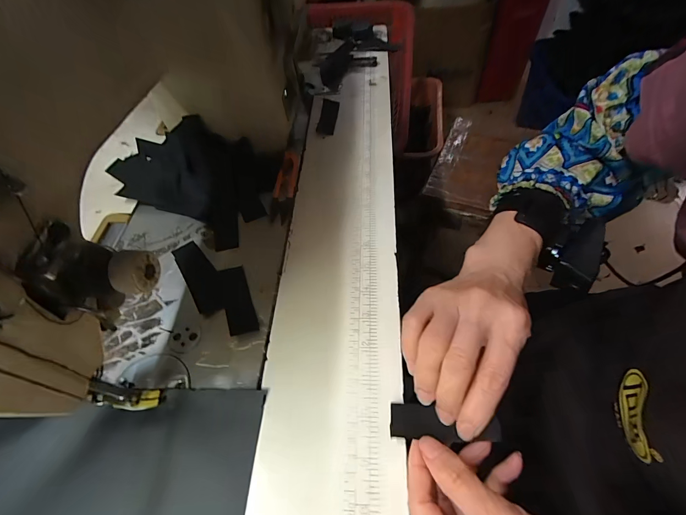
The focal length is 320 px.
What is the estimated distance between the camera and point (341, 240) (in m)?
0.529

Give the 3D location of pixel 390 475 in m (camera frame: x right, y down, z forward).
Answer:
(0.031, 0.143, 0.205)

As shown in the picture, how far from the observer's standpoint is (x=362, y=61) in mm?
502

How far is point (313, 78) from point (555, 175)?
37.0 cm

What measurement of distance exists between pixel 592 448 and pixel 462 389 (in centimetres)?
22.1

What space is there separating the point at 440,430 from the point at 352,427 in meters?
0.061

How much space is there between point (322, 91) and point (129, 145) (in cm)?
27.5

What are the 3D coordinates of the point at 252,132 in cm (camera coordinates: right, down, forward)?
(-10.9, -15.0, 38.5)

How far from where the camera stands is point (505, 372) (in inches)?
7.61

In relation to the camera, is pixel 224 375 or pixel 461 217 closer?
pixel 224 375

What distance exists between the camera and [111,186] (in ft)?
1.243

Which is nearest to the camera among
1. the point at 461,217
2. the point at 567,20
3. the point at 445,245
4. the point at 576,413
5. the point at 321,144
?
the point at 576,413

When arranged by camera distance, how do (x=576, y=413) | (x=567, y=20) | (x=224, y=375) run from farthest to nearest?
(x=567, y=20) → (x=576, y=413) → (x=224, y=375)

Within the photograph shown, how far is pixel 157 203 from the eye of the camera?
1.172 ft

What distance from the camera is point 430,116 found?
89.4 centimetres

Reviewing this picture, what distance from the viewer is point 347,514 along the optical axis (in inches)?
7.78

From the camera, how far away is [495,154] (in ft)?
2.367

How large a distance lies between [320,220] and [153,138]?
256mm

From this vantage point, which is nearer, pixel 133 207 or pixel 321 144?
pixel 133 207

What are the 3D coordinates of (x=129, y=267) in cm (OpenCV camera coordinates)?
(-9.3, 0.4, 13.9)

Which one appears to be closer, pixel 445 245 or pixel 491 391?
pixel 491 391

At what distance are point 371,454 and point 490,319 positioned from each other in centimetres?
12.2

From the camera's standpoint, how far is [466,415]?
7.75 inches
